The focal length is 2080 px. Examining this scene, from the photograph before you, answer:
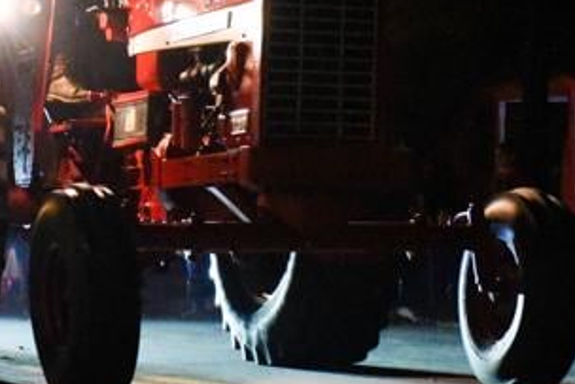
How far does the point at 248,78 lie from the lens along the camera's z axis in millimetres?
11570

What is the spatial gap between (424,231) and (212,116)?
1567 mm

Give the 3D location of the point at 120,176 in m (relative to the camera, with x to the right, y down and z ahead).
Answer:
(-1.04, -0.09, 12.92)

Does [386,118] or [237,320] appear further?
[237,320]

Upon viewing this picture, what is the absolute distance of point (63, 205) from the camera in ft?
35.9

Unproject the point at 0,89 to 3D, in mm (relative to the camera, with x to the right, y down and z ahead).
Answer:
(-1776, -633, 12863)

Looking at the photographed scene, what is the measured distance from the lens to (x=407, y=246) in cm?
1133

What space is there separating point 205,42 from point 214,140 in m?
0.57

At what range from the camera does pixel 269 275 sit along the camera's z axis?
14.5 metres

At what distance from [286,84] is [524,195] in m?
1.46

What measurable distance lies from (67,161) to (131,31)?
921 millimetres

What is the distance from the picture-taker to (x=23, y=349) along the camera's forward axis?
16.4 metres

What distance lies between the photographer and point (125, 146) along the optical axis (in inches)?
502

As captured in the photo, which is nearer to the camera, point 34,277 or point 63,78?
point 34,277

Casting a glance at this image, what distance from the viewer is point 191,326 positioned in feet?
67.0

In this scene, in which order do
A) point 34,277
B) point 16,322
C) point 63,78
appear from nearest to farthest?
1. point 34,277
2. point 63,78
3. point 16,322

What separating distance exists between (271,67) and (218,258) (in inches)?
133

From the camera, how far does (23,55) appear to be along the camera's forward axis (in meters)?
12.8

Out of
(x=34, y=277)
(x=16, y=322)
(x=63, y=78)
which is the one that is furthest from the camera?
(x=16, y=322)

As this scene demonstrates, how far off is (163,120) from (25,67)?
102cm

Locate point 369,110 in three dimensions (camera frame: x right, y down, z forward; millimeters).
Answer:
(465, -459, 11723)

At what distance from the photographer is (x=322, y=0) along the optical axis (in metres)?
11.6
